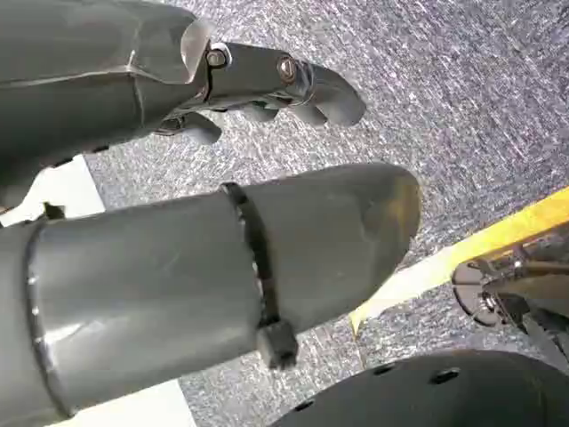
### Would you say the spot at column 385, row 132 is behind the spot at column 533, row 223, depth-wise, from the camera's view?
Yes.

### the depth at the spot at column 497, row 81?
About 19.5 inches.

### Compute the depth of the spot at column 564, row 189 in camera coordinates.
About 18.6 inches.

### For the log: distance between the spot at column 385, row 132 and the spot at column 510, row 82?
About 6.7 inches.

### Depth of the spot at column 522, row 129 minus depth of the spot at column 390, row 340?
About -5.9 inches.

